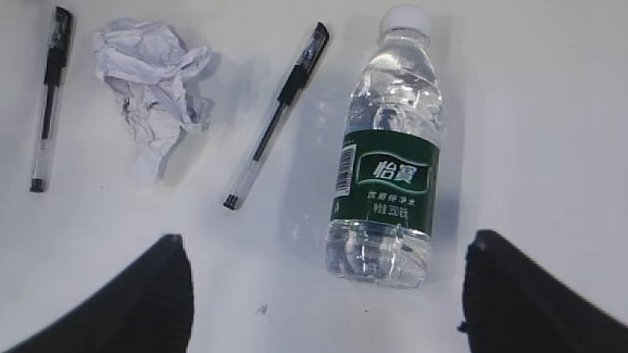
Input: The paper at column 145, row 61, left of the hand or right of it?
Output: left
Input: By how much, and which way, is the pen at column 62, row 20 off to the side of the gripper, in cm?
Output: left: 20.0
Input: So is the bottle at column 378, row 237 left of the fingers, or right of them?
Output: right
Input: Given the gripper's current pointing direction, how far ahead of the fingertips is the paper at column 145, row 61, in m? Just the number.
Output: 0.251
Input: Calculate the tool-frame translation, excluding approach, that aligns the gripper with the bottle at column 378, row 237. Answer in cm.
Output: right: 3.2, then down: 9.6
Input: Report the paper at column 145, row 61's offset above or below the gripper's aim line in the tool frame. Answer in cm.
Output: down: 2.9
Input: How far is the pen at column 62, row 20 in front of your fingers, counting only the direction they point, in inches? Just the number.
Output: 13.0
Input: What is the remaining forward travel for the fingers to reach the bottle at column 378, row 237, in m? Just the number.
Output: 0.140
